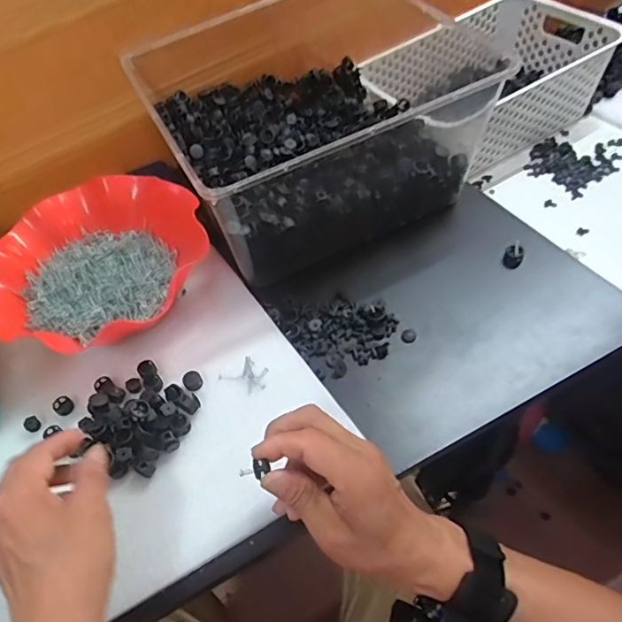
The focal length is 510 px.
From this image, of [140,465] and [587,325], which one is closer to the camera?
[140,465]

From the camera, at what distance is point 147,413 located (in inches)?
16.50

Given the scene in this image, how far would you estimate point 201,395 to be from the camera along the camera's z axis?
17.62 inches

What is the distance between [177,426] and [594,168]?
2.238 feet

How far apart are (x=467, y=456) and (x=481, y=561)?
2.202ft

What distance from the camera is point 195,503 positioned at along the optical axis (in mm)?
390

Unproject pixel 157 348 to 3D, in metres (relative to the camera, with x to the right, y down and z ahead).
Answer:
(-0.150, 0.037, 0.486)

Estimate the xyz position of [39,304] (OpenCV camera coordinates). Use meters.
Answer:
(-0.274, -0.006, 0.494)

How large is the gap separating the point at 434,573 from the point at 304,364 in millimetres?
199

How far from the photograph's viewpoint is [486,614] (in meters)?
0.329

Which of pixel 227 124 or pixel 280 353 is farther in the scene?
pixel 227 124

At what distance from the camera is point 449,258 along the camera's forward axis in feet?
1.799

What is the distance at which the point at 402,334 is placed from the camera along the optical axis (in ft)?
1.593

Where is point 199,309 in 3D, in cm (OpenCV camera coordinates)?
(-11.3, -0.1, 51.2)

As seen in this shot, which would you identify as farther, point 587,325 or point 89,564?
point 587,325

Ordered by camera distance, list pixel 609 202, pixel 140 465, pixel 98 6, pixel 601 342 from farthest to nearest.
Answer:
1. pixel 609 202
2. pixel 98 6
3. pixel 601 342
4. pixel 140 465

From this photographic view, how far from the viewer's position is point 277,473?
32.6 cm

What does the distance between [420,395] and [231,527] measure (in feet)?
0.631

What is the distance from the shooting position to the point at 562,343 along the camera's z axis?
0.465 metres

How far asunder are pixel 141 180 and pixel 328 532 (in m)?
0.421

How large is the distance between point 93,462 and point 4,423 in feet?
0.544

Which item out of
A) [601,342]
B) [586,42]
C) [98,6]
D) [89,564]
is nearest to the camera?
[89,564]

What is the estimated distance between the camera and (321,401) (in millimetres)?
435
